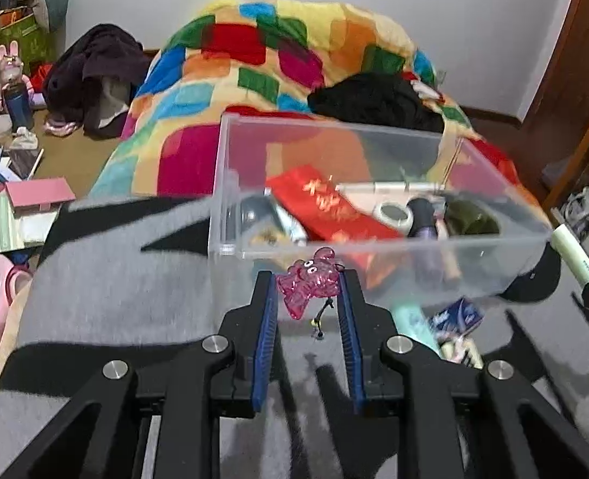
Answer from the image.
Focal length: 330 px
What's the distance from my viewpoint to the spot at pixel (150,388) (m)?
about 0.07 m

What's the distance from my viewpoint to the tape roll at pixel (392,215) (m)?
about 0.28 m

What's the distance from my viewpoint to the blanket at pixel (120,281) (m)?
about 0.21 m

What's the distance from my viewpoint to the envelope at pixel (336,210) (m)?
about 0.28 m

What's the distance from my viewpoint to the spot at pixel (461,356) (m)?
about 0.19 m

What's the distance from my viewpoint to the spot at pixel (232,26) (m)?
about 0.68 m

